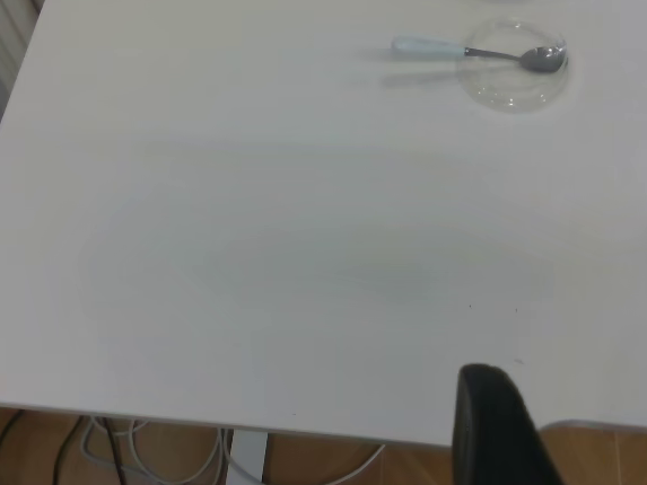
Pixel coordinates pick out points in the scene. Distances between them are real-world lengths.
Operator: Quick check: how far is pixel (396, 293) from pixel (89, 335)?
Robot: About 21.7 cm.
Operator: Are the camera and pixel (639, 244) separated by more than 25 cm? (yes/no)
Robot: Yes.
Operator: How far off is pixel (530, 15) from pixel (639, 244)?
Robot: About 21.9 cm.
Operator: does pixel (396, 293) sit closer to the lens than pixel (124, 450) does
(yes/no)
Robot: Yes.
